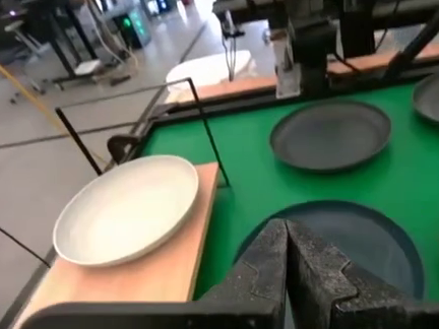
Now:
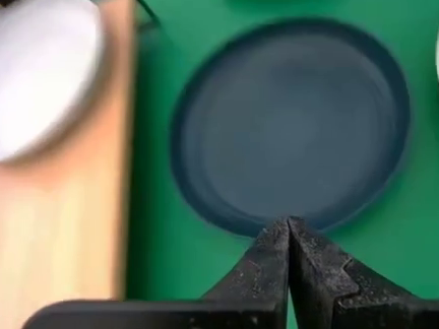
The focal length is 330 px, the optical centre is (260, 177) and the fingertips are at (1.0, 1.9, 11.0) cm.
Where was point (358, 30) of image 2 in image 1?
[385, 217]
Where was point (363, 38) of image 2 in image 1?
[389, 222]
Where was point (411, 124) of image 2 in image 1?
[424, 290]
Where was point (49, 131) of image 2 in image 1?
[137, 250]
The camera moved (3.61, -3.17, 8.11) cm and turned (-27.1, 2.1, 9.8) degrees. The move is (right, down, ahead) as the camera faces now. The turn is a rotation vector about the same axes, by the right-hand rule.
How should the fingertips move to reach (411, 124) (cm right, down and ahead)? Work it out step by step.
In image 1: (424, 290)
Lens distortion: small, but the parallax is too slight for a reliable depth
Depth ~ 22.8 cm
Right of the camera = (x - centre x) * depth / focal length = (411 - 260) * 22.8 / 330 = 10.4 cm
Down from the camera = (y - centre y) * depth / focal length = (124 - 177) * 22.8 / 330 = -3.7 cm
From the fingertips = (right, down, depth) - fingertips = (10.4, -3.7, 22.8) - (1.0, 1.9, 11.0) = (9.4, -5.6, 11.8) cm
Between the fingers? no
